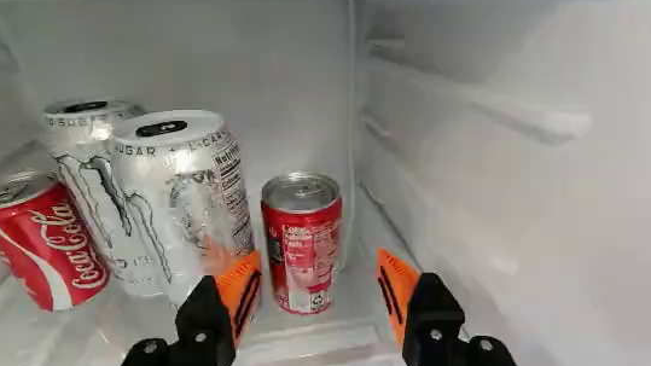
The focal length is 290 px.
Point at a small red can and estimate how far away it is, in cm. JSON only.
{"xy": [301, 201], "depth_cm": 19.2}
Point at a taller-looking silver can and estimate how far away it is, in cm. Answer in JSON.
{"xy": [175, 158], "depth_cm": 13.2}
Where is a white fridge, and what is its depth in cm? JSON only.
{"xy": [478, 65], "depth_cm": 17.7}
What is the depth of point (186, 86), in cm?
33.2
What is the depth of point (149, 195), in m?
0.14
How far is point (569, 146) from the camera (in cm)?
13.0
